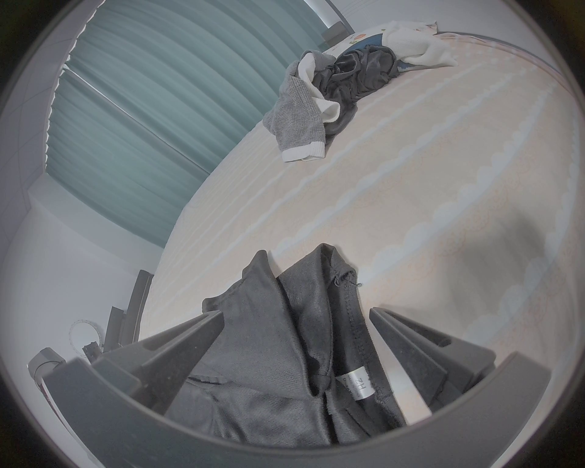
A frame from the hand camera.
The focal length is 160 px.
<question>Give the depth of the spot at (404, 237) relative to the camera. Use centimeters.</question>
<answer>10.4</answer>
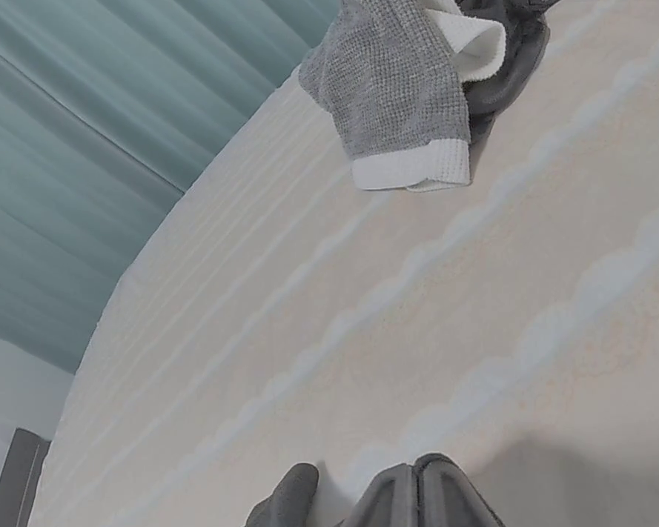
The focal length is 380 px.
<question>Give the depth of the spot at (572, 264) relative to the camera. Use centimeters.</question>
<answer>12.0</answer>
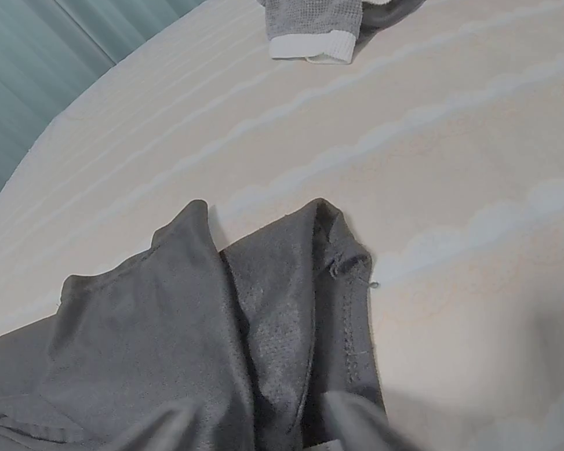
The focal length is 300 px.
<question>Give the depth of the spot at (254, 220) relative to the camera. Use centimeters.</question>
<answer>17.1</answer>
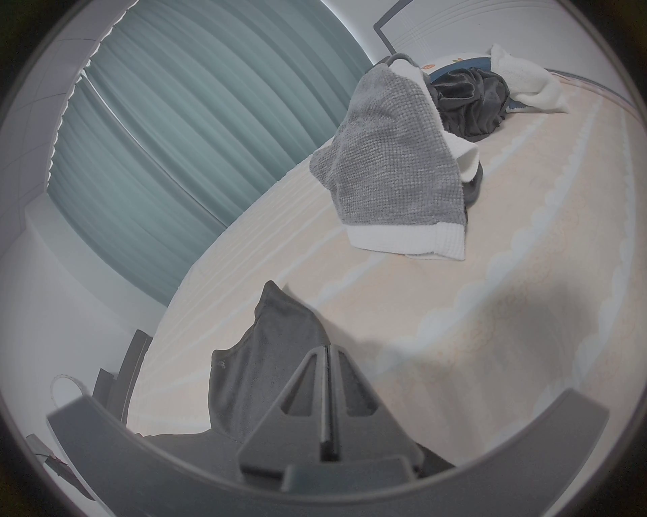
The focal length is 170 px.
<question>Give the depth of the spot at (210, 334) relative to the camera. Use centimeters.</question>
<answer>25.8</answer>
